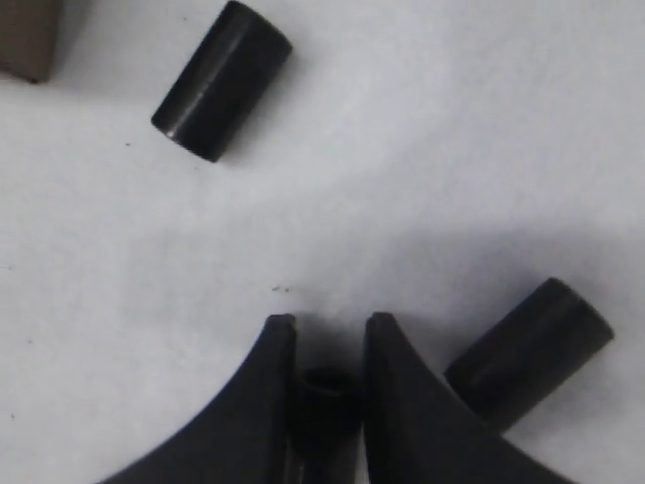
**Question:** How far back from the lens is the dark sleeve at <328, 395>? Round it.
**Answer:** 11 centimetres

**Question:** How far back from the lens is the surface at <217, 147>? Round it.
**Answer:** 12 centimetres

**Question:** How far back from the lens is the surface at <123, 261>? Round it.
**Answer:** 13 centimetres

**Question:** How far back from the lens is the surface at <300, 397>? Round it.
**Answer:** 11 centimetres

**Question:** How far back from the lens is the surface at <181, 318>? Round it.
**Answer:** 13 centimetres

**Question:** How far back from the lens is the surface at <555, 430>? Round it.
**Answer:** 12 centimetres

